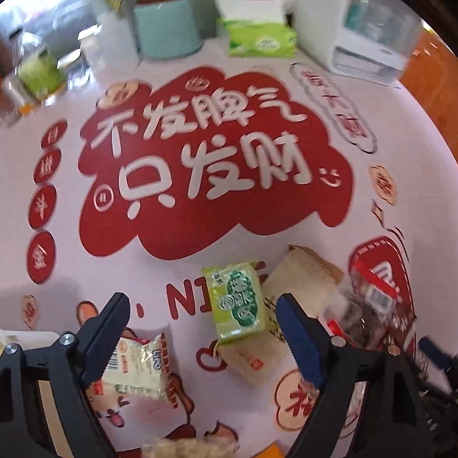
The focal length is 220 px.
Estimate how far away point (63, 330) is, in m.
0.18
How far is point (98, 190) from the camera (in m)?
0.22
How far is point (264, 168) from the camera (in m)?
0.21
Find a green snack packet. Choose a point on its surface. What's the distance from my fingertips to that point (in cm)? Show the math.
Where the fingertips would meet: at (199, 295), depth ≈ 13.1 cm
Green snack packet: at (237, 303), depth ≈ 15.1 cm
Forward = object depth − fingertip depth = 15.1 − 13.1 = 2.0 cm
Right of the fingertips ≈ 2.7 cm
Down from the fingertips ≈ 1.2 cm
Total distance = √(forward² + right² + down²) = √(2.0² + 2.7² + 1.2²) = 3.6 cm
